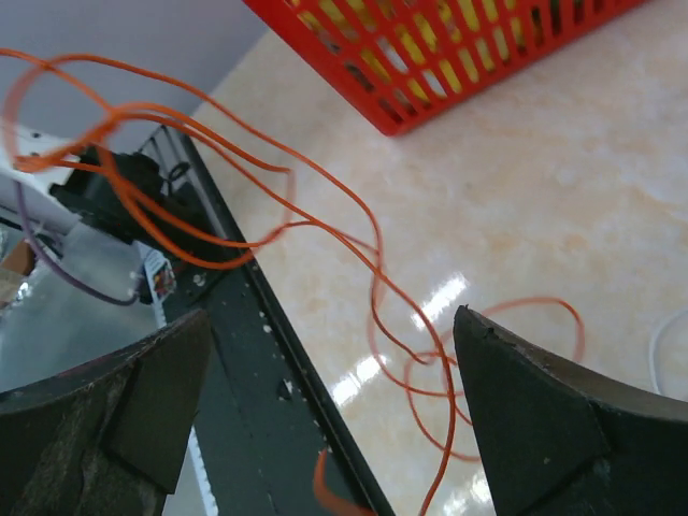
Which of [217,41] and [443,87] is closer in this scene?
[443,87]

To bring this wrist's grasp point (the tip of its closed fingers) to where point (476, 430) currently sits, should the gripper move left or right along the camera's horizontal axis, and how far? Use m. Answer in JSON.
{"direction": "right", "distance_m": 0.044}

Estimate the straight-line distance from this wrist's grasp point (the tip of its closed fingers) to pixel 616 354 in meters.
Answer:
0.19

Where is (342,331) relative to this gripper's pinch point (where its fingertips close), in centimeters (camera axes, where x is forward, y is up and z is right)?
(20.7, -3.9, 0.2)

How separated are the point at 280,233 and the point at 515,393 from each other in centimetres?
37.1

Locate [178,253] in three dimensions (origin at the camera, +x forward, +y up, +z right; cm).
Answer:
(49.8, 1.0, -19.6)

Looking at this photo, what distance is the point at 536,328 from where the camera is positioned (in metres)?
0.27

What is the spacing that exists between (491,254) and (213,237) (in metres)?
0.33

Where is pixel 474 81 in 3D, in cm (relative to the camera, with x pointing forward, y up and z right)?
(35.6, 15.4, 11.1)

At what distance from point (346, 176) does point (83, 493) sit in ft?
1.25

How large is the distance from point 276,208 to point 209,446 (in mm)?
249

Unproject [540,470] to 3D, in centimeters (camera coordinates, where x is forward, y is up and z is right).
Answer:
(8.7, -4.4, 4.1)

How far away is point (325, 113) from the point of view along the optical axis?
0.49 meters

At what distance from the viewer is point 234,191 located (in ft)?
1.73

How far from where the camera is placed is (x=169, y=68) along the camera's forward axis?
67.4 centimetres

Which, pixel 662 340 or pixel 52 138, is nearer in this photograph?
pixel 662 340

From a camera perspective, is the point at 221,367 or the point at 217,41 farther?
the point at 217,41

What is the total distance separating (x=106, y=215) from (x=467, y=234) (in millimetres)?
340

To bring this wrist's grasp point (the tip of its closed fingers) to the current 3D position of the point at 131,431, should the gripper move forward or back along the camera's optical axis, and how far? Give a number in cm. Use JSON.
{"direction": "back", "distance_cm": 5.9}

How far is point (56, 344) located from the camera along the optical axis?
613 mm

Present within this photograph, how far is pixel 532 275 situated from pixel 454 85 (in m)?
0.18

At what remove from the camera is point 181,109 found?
2.373 ft

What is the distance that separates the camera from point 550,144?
0.32 metres

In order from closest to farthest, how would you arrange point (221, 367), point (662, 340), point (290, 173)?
point (662, 340), point (221, 367), point (290, 173)

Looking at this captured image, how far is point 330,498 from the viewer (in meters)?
0.30

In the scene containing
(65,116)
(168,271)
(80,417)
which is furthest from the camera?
(65,116)

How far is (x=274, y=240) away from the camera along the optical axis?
0.45 meters
